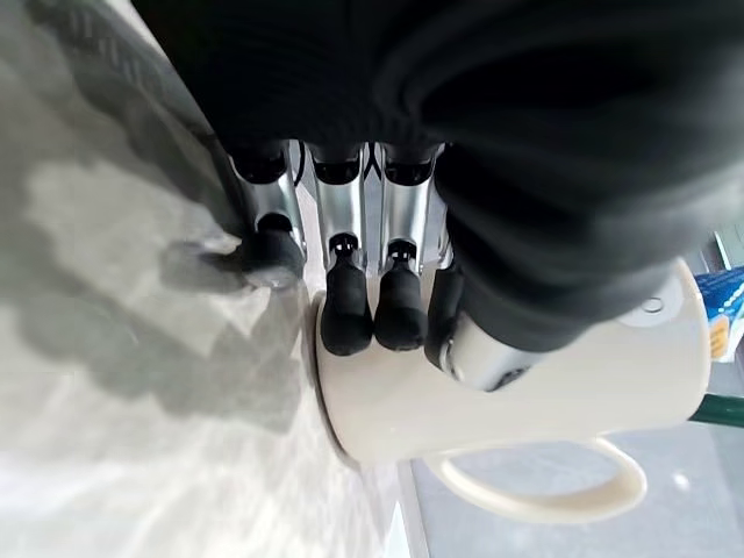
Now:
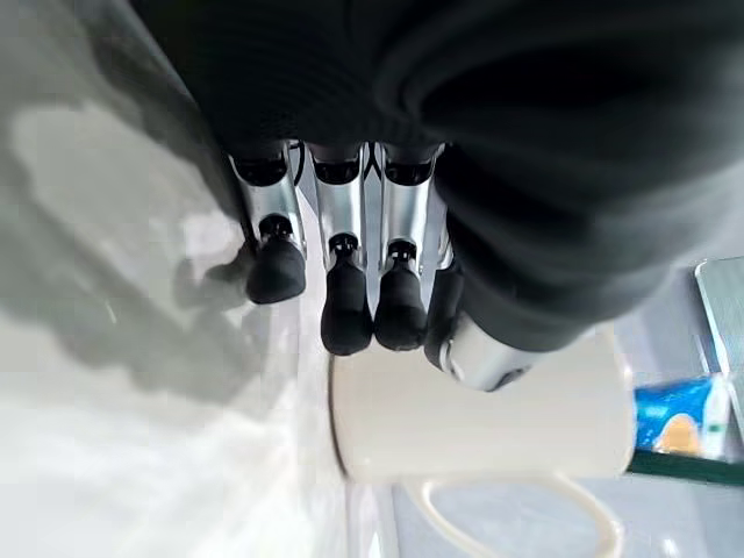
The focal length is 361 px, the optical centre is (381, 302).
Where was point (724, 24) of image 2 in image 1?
on the gripper
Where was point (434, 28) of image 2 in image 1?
on the gripper
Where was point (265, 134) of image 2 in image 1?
on the gripper
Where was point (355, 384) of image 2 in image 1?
hidden
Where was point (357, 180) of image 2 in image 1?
on the gripper
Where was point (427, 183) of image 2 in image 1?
on the gripper
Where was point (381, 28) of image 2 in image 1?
on the gripper
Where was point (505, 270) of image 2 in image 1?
on the gripper
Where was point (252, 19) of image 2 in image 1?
on the gripper
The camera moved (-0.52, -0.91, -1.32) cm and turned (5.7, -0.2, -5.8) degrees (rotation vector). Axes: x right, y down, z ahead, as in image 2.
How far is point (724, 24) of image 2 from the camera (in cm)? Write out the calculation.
Match in image 1: it moves with the camera, so can't triangulate
Estimated depth ≈ 3.4 cm
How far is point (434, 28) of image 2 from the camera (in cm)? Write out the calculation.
Match in image 1: it moves with the camera, so can't triangulate
Estimated depth ≈ 4.7 cm
